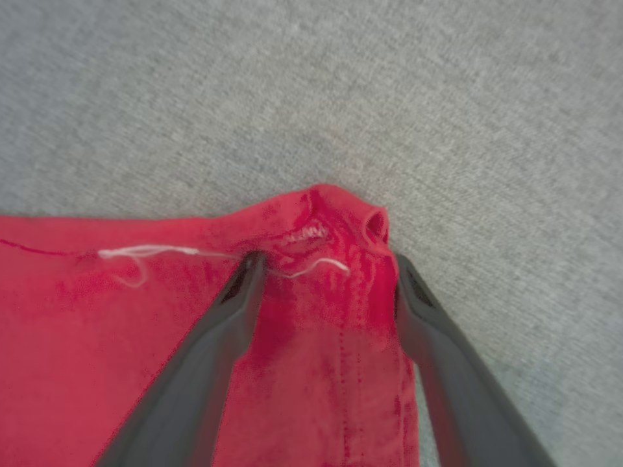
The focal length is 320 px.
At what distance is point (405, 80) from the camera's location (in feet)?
0.287

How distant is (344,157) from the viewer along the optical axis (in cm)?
9.1

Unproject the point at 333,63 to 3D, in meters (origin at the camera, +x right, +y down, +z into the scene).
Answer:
(0.006, -0.047, 0.087)

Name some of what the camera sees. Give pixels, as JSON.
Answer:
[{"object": "loose thread", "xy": [145, 252]}]

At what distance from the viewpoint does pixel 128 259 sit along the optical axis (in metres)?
0.098

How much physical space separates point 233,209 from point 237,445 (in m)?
0.080

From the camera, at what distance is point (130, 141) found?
91 millimetres

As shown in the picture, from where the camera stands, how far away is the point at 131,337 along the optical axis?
10.3 centimetres

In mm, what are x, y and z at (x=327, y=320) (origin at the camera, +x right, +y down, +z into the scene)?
(5, 28, 101)

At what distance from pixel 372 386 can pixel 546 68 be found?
4.24 inches

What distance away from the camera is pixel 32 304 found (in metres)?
0.101

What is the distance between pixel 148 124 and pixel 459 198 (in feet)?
0.302

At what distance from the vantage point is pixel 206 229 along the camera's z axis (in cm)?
9.5

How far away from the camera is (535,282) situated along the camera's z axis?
0.096 m

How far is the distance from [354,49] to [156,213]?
0.074 metres
